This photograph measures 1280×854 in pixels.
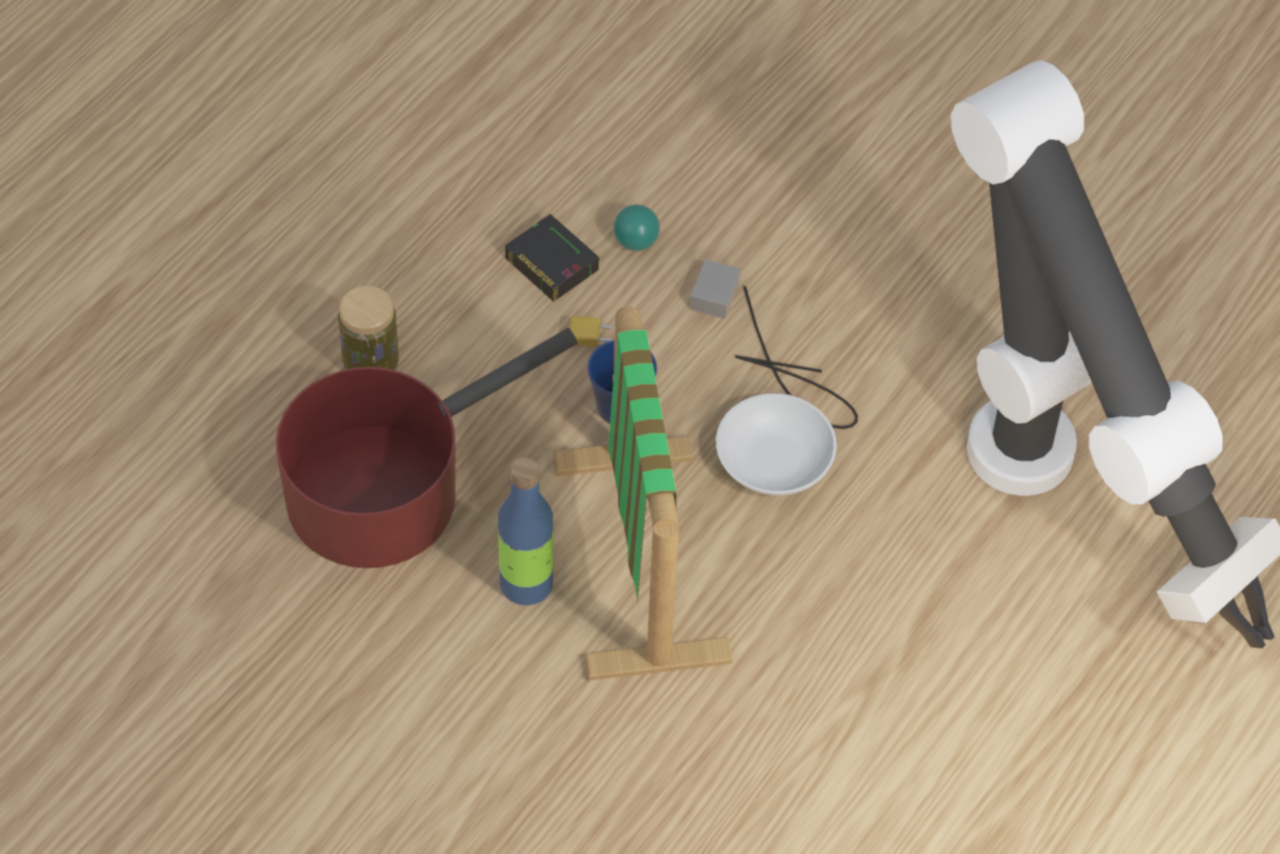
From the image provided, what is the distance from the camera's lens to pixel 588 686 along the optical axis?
11.274 feet

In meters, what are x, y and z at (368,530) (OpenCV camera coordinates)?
(-0.300, 0.114, 3.447)

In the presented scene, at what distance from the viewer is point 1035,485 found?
357.1cm

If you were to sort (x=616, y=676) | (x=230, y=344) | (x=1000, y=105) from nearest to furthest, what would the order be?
1. (x=1000, y=105)
2. (x=616, y=676)
3. (x=230, y=344)

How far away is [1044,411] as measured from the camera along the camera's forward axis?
349.4 centimetres

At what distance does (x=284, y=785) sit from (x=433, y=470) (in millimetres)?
431

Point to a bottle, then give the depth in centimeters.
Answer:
[525,538], 337.8 centimeters

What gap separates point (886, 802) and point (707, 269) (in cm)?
72.2

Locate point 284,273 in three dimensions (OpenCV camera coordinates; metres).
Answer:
(-0.427, -0.184, 3.748)

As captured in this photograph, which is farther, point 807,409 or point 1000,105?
point 807,409

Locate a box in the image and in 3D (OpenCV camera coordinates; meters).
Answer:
(552, 257), at (-0.105, -0.203, 3.736)

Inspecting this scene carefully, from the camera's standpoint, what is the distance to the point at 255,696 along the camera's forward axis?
342.0 cm

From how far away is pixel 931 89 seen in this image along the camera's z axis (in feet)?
12.907

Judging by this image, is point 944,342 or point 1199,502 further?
point 944,342

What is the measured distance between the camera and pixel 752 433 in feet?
11.889

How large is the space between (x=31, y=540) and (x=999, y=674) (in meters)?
1.098

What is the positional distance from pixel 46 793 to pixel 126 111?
952 millimetres

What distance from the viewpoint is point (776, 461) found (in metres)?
3.605

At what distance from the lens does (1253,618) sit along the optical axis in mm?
3353
